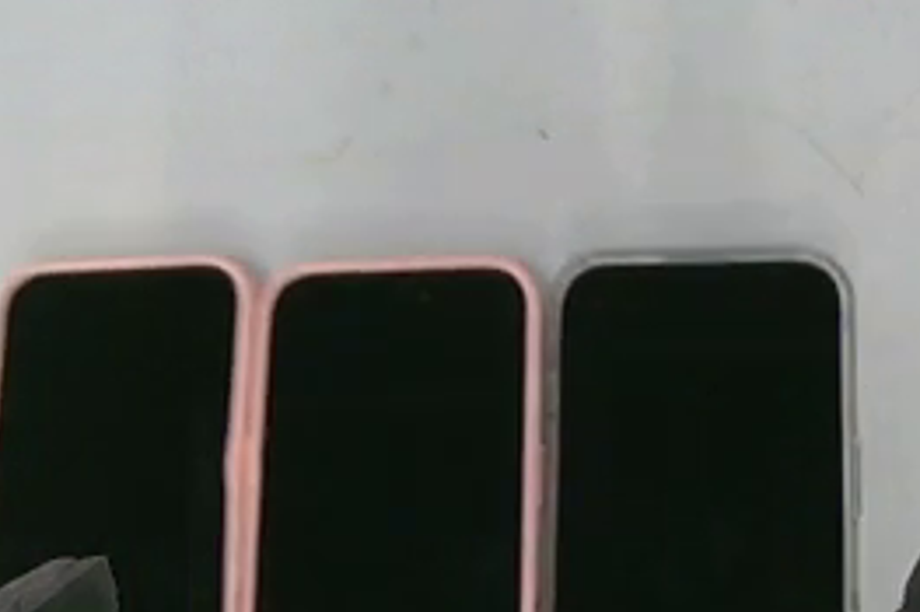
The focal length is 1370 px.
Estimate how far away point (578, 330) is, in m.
0.352
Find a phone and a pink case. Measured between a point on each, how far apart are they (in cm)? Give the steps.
Phone: pixel (397, 466), depth ≈ 35.4 cm
Pink case: pixel (425, 264), depth ≈ 36.6 cm
Offset across the image ≈ 5.4 cm
Depth offset = 36.6 - 35.4 = 1.2 cm
Total distance = √(offset across the image² + depth offset²) = √(5.4² + 1.2²) = 5.5 cm
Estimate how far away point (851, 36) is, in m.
0.363
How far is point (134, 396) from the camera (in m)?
0.372
